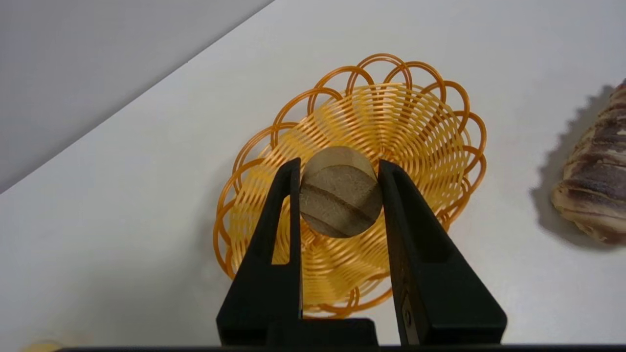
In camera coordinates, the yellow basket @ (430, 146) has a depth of 0.212 m.
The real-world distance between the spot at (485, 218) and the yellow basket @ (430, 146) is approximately 0.070 m.
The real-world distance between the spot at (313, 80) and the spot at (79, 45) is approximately 0.174 m.
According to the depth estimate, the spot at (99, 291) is 0.214 m from the camera.
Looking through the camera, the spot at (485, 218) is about 0.227 m away.
